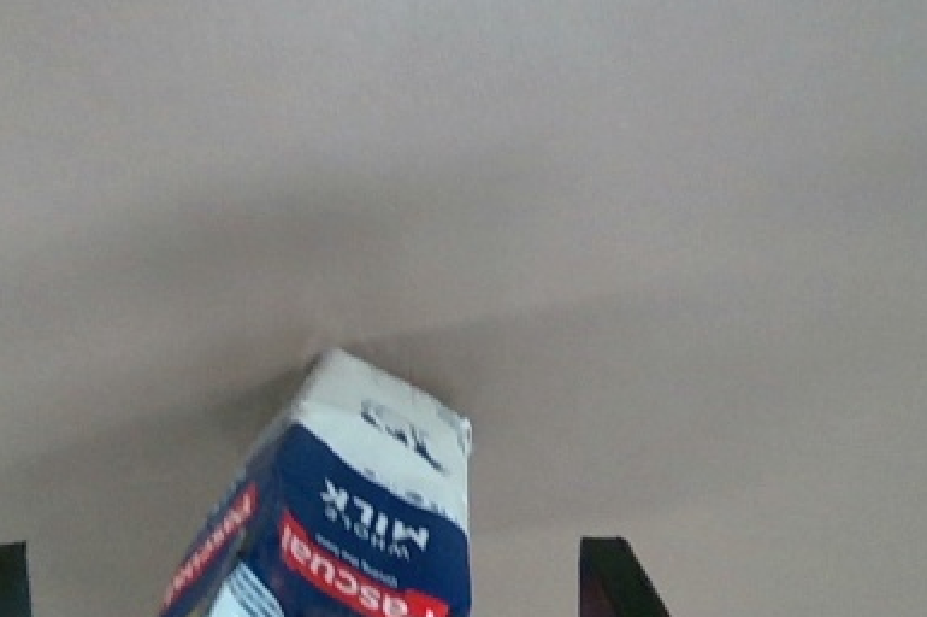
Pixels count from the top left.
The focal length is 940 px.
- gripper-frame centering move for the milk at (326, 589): right by 1 mm, down by 48 mm
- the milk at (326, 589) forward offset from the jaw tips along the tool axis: 76 mm
